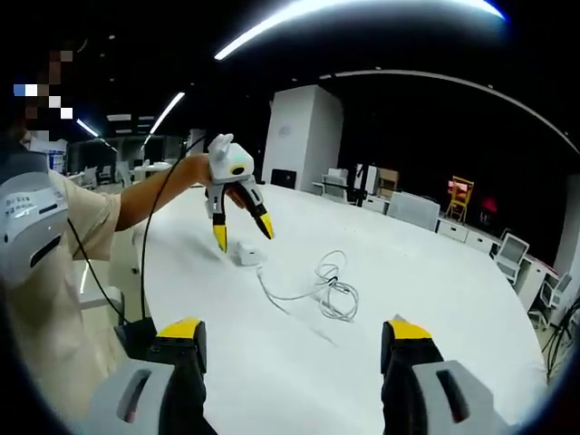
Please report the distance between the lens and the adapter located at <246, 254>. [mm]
Around 327 millimetres
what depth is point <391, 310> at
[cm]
Around 25.5 centimetres
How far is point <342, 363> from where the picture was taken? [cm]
Around 16.3 centimetres
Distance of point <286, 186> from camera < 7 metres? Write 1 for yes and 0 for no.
1
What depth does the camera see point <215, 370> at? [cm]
Around 13.4 centimetres
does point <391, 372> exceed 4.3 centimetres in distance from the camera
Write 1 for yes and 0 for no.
1
